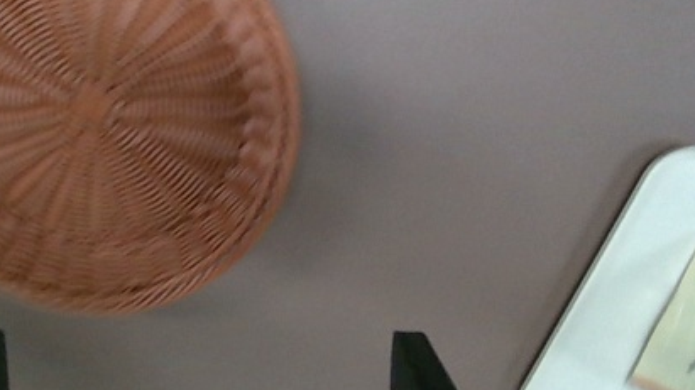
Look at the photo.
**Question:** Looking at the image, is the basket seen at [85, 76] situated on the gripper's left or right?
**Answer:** left

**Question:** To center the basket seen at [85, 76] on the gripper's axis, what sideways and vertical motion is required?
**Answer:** left 10.7 centimeters and up 4.0 centimeters

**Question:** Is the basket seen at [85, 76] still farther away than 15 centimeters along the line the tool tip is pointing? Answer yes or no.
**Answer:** yes

